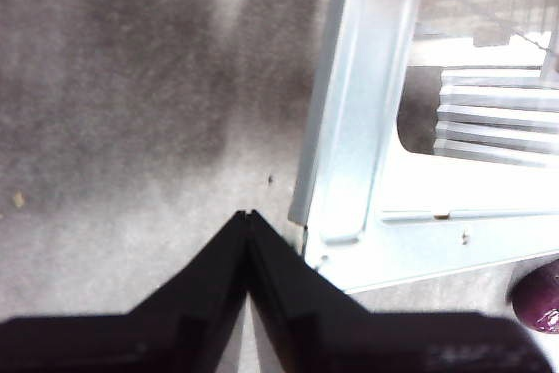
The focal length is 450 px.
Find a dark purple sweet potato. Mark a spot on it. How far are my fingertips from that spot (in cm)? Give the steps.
Where the fingertips would meet: pixel (250, 242), depth ≈ 12.3 cm
Dark purple sweet potato: pixel (539, 298), depth ≈ 33.1 cm
Forward = object depth - fingertip depth = 33.1 - 12.3 = 20.8 cm
Right of the fingertips ≈ 21.2 cm
Down from the fingertips ≈ 9.0 cm
Total distance = √(forward² + right² + down²) = √(20.8² + 21.2² + 9.0²) = 31.0 cm
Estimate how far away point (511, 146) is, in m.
0.21
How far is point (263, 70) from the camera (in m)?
0.16
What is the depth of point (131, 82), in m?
0.13
